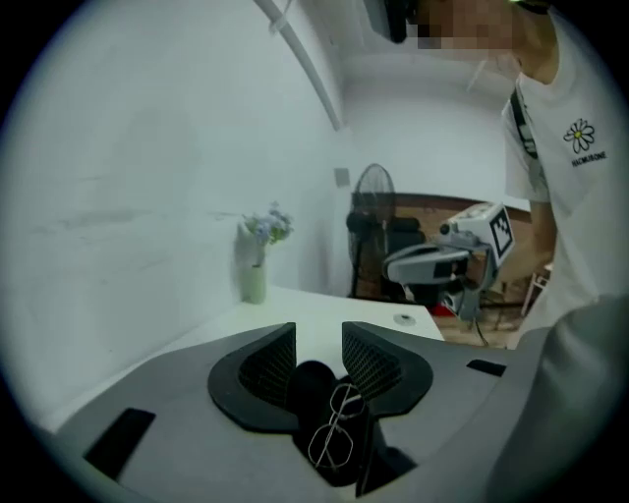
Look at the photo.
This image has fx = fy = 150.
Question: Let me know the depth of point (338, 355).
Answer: about 25.3 cm

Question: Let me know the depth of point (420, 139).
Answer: about 124.4 cm

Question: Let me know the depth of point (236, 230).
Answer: about 40.0 cm

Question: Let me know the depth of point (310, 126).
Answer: about 78.7 cm

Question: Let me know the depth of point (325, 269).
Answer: about 134.4 cm

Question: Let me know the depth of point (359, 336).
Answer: about 7.6 cm

